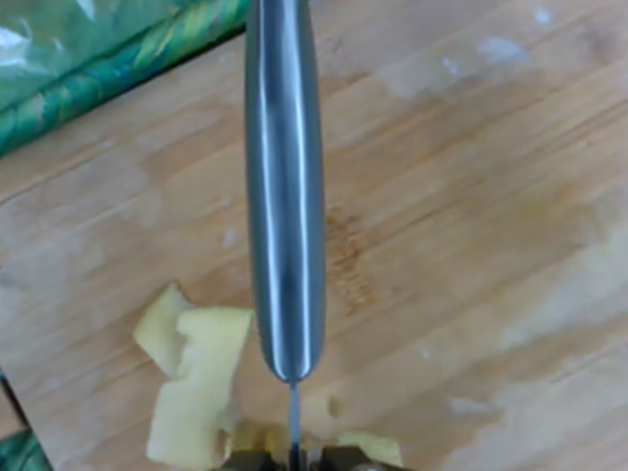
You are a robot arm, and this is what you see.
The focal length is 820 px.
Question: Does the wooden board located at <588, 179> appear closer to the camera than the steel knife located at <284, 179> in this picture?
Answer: no

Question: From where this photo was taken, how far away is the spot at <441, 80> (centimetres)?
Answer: 32.1

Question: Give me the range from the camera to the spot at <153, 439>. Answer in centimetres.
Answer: 30.2

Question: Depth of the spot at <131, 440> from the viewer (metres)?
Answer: 0.305

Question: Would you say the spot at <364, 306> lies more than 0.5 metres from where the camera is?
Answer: no

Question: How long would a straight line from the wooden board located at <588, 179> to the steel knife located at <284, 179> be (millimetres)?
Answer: 196

